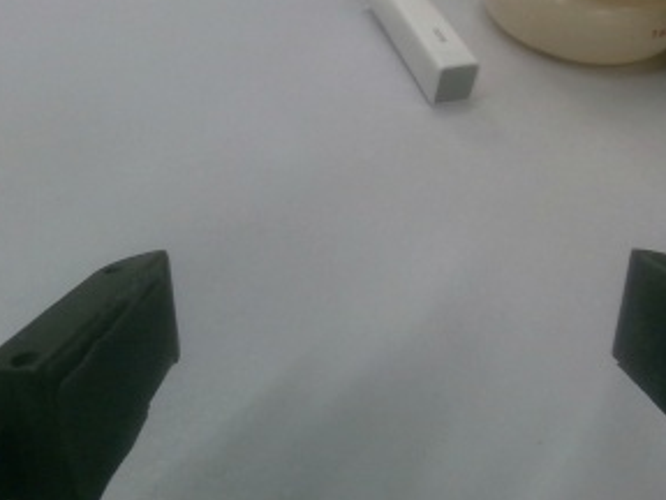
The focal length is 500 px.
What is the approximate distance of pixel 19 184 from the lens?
0.178 metres

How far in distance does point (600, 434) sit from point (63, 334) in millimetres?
128

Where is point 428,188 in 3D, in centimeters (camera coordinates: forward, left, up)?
(18.2, -3.5, 2.2)

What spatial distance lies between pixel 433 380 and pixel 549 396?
3.2 centimetres

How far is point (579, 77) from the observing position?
0.231 m

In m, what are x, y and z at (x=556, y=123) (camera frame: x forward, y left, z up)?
(0.209, -0.095, 0.053)

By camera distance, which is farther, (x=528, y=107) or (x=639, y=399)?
(x=528, y=107)

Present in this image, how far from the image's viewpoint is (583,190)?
0.184 metres

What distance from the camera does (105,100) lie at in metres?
0.208

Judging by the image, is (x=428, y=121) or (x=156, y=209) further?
(x=428, y=121)

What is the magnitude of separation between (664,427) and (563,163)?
0.337 ft

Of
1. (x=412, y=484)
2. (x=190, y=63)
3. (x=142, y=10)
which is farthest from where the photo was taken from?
(x=142, y=10)

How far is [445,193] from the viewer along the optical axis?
182 millimetres

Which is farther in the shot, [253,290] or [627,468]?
[253,290]

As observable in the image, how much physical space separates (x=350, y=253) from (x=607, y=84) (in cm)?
15.9

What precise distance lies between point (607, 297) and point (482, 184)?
58 mm

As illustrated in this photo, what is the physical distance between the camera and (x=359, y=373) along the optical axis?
13.8cm

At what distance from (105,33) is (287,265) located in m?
0.163

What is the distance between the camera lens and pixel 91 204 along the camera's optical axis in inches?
6.80

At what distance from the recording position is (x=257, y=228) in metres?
0.169

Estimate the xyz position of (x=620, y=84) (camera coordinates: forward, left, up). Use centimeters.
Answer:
(22.9, -13.5, 7.8)

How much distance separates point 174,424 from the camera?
0.422ft

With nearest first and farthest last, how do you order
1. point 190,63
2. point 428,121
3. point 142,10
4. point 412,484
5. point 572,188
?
point 412,484
point 572,188
point 428,121
point 190,63
point 142,10
